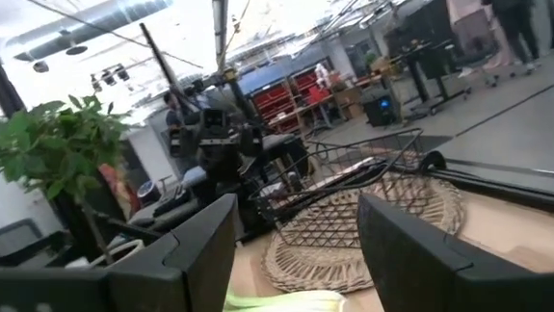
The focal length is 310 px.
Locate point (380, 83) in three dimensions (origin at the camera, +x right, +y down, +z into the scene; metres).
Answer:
(1.783, -1.261, 5.448)

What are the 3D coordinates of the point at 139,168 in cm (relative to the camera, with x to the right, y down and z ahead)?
(-203.2, 17.7, 456.1)

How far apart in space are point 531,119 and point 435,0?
2926 mm

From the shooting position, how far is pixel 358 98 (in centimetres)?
562.0

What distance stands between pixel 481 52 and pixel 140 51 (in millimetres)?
5250

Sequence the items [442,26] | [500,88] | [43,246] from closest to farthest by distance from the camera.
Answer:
[43,246], [500,88], [442,26]

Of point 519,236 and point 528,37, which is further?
point 528,37

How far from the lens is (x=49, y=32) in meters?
3.644

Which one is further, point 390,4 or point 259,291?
point 390,4

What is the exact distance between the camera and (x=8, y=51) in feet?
11.661

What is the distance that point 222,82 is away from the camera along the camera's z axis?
64.35 inches

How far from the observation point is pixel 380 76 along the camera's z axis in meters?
5.481

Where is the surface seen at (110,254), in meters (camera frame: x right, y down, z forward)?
(-0.348, 0.206, 0.643)

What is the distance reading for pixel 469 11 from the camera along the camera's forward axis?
4.923m

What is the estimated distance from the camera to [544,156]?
2292mm

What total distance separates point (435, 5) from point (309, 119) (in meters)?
2.727

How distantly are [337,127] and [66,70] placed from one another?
433.5 cm

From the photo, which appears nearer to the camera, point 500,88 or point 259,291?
point 259,291

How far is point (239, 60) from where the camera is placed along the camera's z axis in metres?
5.329

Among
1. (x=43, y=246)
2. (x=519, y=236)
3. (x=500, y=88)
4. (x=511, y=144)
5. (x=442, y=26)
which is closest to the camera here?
(x=519, y=236)

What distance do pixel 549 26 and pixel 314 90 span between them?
3.564 meters

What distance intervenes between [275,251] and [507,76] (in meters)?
5.740

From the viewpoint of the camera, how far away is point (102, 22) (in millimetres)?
3841
